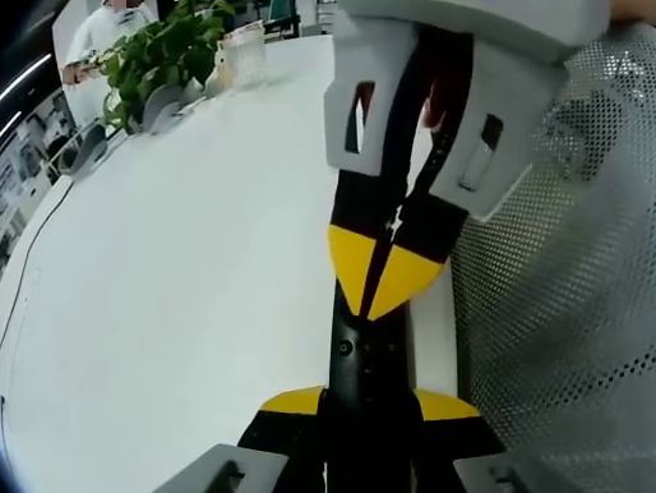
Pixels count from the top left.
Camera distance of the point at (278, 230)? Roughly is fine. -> around 20 cm
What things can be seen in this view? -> There are gripper fingers with yellow tips, a long black object, a white table, a silvery mesh surface, a green leafy plant, a dark cable and a person in white.
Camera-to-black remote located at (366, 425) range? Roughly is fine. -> around 10 cm
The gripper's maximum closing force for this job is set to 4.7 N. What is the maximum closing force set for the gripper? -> The maximum closing force is set to 4.7 N.
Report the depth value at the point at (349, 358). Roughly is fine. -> around 13 cm
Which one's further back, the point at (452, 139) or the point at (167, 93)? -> the point at (167, 93)
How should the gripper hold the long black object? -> Grip it firmly but gently around its narrow sides, and keep it steady while moving it.
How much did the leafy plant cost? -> The photo can't show what the plant cost, so I can't tell.
